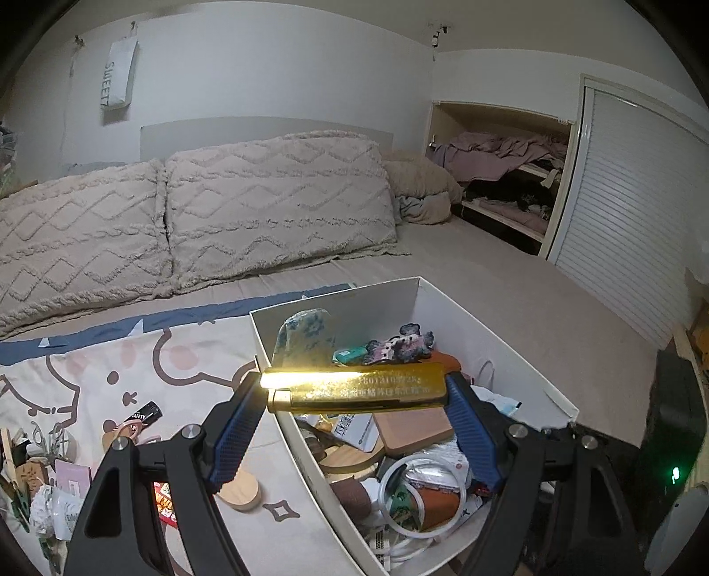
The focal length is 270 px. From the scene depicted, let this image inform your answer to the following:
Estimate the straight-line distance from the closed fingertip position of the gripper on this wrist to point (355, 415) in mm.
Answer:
159

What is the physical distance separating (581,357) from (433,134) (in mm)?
1329

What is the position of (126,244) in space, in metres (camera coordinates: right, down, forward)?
(-0.520, -0.136, 0.457)

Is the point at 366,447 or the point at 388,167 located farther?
the point at 388,167

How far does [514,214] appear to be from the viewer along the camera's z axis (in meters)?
1.041

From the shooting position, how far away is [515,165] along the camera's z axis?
89.5cm

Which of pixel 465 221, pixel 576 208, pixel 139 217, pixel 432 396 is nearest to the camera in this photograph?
pixel 432 396

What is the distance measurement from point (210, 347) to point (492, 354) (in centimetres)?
40.1

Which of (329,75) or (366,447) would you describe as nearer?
(366,447)

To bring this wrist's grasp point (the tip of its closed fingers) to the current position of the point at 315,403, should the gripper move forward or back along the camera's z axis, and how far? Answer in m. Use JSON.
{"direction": "back", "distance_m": 0.028}

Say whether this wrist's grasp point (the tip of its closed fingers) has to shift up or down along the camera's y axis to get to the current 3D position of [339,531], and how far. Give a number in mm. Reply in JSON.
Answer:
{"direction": "down", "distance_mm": 150}

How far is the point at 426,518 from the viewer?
18.1 cm

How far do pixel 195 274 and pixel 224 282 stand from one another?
7.7 cm

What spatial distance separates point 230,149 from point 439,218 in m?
0.858

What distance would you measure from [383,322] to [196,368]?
0.291 m

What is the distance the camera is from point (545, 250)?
87.7 cm

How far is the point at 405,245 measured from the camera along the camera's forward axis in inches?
34.63

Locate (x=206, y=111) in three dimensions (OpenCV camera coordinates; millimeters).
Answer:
(-563, -743, 745)

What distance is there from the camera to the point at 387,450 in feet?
0.749

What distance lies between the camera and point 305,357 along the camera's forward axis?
284mm

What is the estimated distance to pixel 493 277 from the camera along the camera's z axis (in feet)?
2.458

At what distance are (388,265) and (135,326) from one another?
63.2cm

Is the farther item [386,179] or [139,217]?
[386,179]

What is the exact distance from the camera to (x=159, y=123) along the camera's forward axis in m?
0.668

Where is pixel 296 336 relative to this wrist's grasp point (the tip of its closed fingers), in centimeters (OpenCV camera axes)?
(-5.3, -0.3, 12.6)

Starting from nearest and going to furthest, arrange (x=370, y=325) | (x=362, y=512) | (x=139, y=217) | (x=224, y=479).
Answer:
1. (x=224, y=479)
2. (x=362, y=512)
3. (x=370, y=325)
4. (x=139, y=217)

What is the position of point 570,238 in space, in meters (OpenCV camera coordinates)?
(0.851, -0.255, 0.779)
